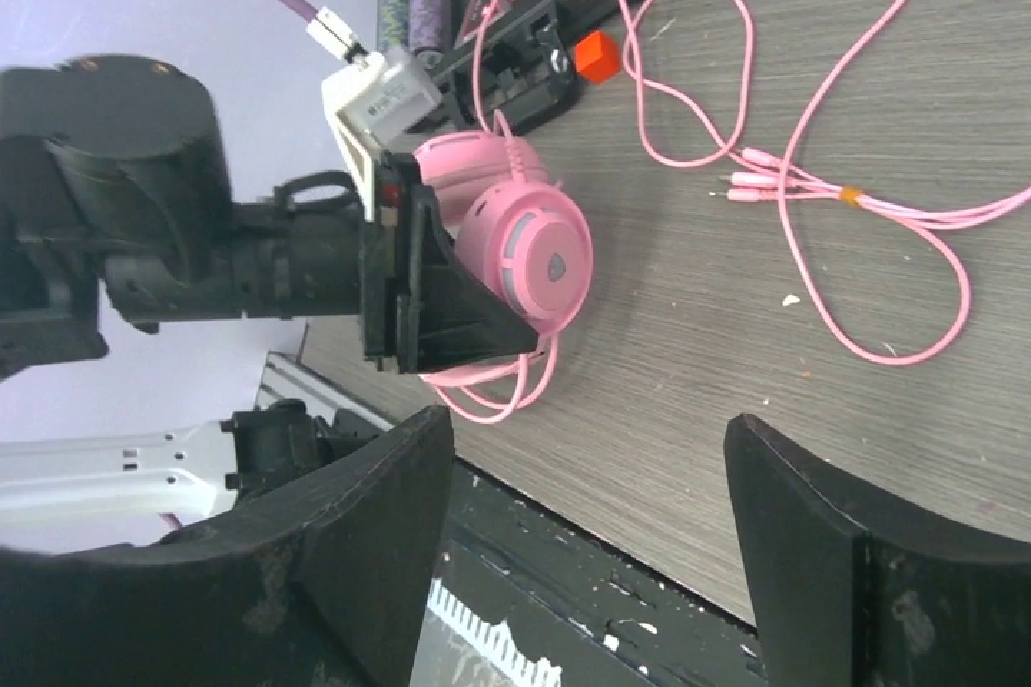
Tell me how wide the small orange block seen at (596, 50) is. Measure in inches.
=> About 1.5 inches.
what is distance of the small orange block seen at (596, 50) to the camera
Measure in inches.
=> About 18.6 inches.
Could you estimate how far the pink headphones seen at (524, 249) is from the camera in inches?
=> About 14.0 inches.
